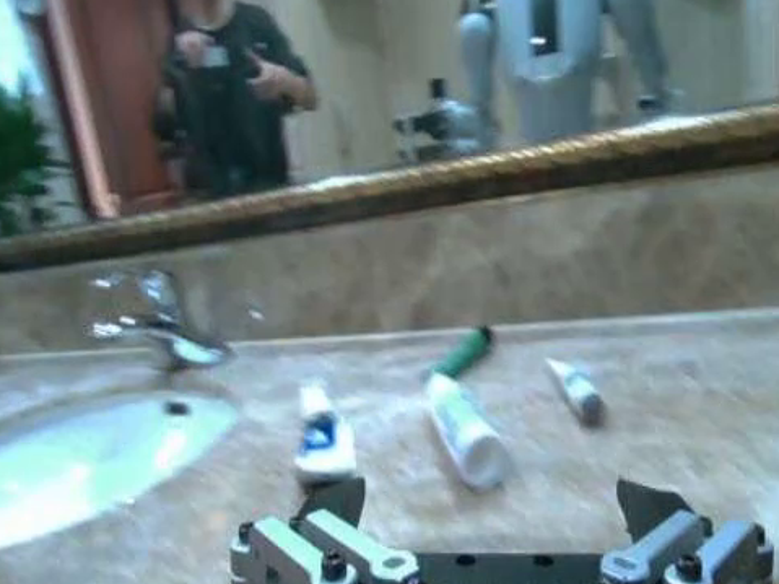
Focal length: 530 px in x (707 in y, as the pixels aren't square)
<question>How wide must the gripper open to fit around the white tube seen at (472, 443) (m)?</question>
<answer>0.038</answer>
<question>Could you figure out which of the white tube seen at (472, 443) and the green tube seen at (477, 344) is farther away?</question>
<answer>green tube</answer>
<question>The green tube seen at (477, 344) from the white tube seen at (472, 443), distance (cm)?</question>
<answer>23.7</answer>
